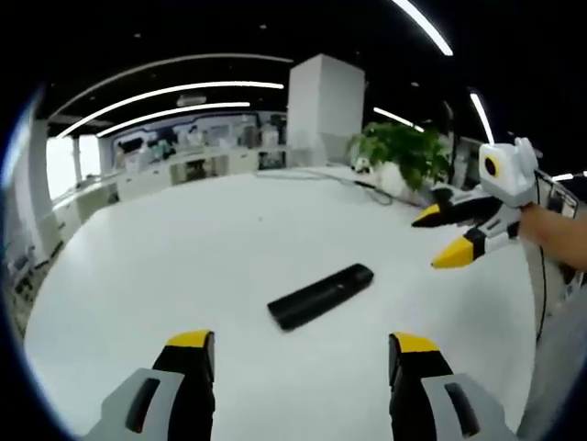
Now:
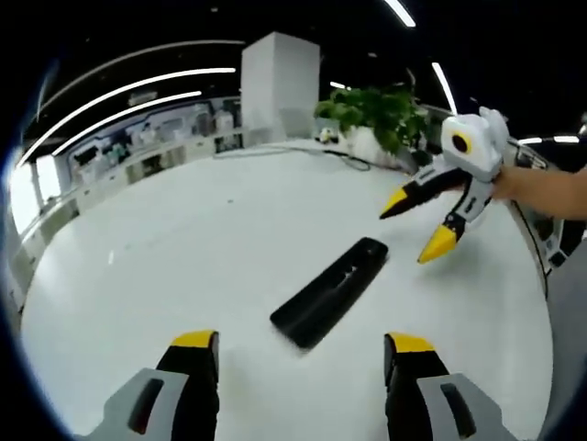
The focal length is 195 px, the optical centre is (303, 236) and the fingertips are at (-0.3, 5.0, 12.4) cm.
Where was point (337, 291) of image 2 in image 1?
[320, 299]
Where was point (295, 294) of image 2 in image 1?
[289, 294]
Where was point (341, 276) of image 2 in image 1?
[327, 289]
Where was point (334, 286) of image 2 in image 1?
[319, 294]
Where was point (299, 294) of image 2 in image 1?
[291, 295]
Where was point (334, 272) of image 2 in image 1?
[322, 285]
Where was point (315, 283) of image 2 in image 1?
[306, 290]
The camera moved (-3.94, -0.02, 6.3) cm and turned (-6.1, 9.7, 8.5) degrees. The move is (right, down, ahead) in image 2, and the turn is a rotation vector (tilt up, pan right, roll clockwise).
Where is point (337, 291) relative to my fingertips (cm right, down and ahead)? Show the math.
Same point in image 1: (320, 299)
Lens distortion: small
With the camera's turn undone = (320, 299) rotated by (6.1, -9.7, -8.5) degrees = (294, 276)
Parallax in x = 294 - 337 = -43 px
Pixels from centre = 294 - 303 = -9 px
Depth = (focal length * move right - pixels from centre * move ahead) / parallax = (195 * (-3.94) - (-9) * 6.3) / (-43) = (-768.3 - (-56.7)) / (-43) = -711.6 / (-43) = 16.5 cm
Right of the camera ≈ 3.1 cm
Down from the camera ≈ 4.9 cm
Offset = (right, down, depth) - fingertips = (3.1, 4.9, 16.5) - (-0.3, 5.0, 12.4) = (3.4, -0.1, 4.1) cm
Between the fingers? no
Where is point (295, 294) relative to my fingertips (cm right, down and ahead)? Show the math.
Same point in image 1: (289, 294)
Lens distortion: small
With the camera's turn undone = (289, 294) rotated by (6.1, -9.7, -8.5) degrees = (263, 277)
Parallax in x = 263 - 295 = -32 px
Pixels from centre = 263 - 303 = -40 px
Depth = (focal length * move right - pixels from centre * move ahead) / parallax = (195 * (-3.94) - (-40) * 6.3) / (-32) = (-768.3 - (-252)) / (-32) = -516.3 / (-32) = 16.1 cm
Right of the camera = (x - centre x) * depth / focal length = (295 - 303) * 16.1 / 195 = -0.7 cm
Down from the camera = (y - centre y) * depth / focal length = (294 - 236) * 16.1 / 195 = 4.8 cm
Offset = (right, down, depth) - fingertips = (-0.7, 4.8, 16.1) - (-0.3, 5.0, 12.4) = (-0.4, -0.2, 3.7) cm
Between the fingers? no
